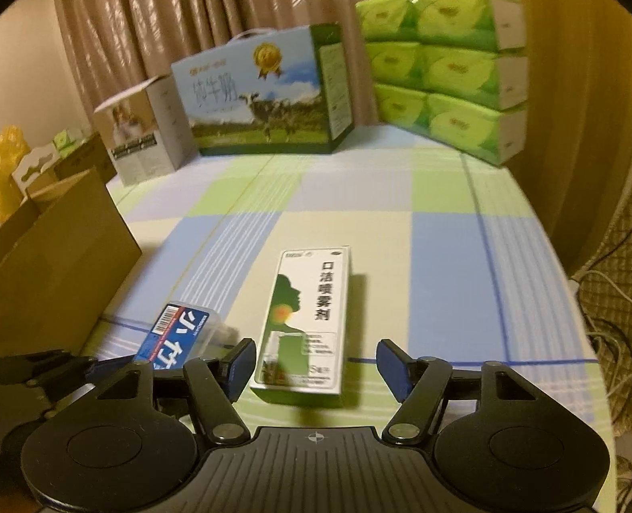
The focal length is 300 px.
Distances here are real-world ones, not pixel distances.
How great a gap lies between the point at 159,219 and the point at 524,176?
26.65 inches

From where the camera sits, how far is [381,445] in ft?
0.17

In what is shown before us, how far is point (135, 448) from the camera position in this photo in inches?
1.68

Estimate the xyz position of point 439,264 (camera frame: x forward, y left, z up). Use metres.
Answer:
(0.247, -0.108, -0.006)

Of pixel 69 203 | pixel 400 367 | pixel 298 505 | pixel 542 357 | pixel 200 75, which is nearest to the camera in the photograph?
pixel 298 505

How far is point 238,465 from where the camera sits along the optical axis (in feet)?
0.15

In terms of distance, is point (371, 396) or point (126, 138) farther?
point (126, 138)

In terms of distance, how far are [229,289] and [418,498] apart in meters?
0.25

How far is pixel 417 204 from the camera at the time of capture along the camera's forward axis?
31.5 cm

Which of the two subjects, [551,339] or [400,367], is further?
[551,339]

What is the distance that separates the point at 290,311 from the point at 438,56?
391 mm

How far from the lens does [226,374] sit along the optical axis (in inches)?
3.78

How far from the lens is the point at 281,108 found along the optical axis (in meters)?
0.41

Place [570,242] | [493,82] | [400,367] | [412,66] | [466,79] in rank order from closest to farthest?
[400,367] < [493,82] < [466,79] < [412,66] < [570,242]

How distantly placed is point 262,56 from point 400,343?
0.41m

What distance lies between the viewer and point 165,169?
0.51 m

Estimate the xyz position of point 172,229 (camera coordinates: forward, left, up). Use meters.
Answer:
(0.363, 0.189, 0.038)

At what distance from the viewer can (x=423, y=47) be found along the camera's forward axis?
0.34 meters

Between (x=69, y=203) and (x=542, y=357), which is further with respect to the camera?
(x=69, y=203)

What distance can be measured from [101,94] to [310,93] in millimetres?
1781

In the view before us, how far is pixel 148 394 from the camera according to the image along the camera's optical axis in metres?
0.06

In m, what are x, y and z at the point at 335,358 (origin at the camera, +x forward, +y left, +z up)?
(0.169, -0.011, -0.060)

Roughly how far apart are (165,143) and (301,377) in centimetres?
50.0
